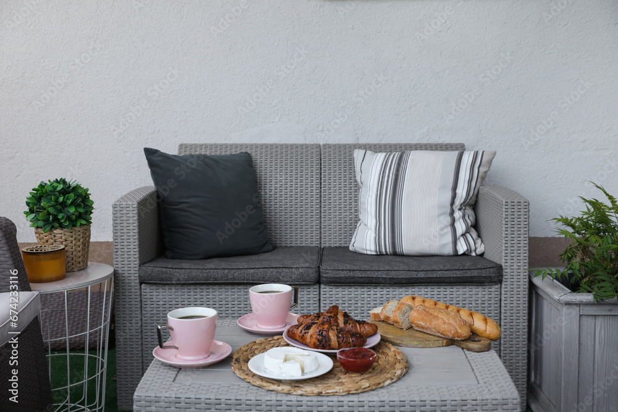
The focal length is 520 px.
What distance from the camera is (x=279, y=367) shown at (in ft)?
3.31

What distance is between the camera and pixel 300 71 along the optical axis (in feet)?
8.40

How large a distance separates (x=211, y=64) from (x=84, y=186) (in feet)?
2.92

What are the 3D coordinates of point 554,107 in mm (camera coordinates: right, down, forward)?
(1204, -486, 2539)

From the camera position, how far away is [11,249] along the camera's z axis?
150 cm

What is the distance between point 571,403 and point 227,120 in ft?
6.18

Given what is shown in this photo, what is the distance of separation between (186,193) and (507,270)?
127cm

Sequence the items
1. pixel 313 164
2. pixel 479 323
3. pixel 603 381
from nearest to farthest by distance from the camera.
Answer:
pixel 479 323, pixel 603 381, pixel 313 164

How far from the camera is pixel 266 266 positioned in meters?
1.90

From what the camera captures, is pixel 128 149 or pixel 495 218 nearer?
pixel 495 218

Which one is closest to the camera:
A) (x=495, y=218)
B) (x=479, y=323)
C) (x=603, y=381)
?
(x=479, y=323)

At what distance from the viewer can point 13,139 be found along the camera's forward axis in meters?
2.60

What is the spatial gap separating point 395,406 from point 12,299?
103cm

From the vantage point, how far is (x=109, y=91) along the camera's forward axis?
101 inches

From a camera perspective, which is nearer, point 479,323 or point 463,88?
point 479,323

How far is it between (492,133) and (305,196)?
993mm

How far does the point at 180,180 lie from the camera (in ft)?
6.91

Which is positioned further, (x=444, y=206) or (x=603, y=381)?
(x=444, y=206)

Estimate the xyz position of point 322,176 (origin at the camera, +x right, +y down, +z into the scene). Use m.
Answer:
(0.06, -0.13, 2.38)

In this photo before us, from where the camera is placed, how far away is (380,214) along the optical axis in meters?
2.15

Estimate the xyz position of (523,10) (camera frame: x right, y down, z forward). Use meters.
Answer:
(1.04, -0.95, 2.51)

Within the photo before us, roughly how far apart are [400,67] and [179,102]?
111cm

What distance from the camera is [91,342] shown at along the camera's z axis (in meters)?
2.38
